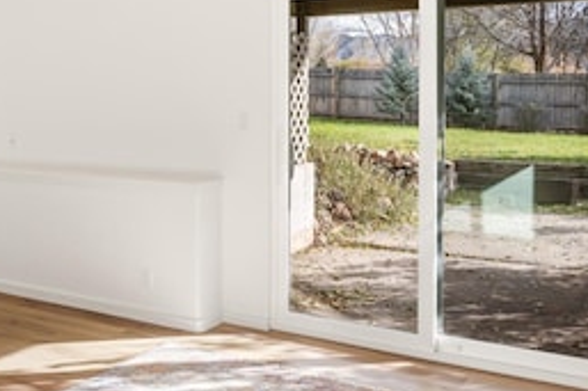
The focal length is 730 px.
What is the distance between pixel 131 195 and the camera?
4739 millimetres

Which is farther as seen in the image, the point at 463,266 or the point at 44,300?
the point at 44,300

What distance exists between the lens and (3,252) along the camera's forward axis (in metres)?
5.35

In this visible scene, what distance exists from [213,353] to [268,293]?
2.00ft

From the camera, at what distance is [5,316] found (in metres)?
4.78

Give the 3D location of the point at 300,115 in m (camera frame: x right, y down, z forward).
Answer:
(0.03, -0.51, 4.56)

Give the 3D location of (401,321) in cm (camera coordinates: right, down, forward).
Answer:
(60, 71, 440)

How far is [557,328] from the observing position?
4.02 meters

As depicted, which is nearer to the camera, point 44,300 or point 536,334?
point 536,334

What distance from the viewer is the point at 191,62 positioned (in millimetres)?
4763

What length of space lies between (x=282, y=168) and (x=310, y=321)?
950 mm

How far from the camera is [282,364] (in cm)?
407

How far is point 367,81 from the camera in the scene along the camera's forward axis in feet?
14.3

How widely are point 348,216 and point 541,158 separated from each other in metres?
1.17

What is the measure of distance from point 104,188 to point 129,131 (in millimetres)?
480

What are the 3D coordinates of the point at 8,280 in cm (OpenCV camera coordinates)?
(-214, 62, 536)

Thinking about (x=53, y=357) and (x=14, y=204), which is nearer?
(x=53, y=357)

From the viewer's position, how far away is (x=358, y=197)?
4495mm

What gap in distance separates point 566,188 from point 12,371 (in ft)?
9.93

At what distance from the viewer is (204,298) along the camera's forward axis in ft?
15.3

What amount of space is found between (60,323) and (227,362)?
128 cm
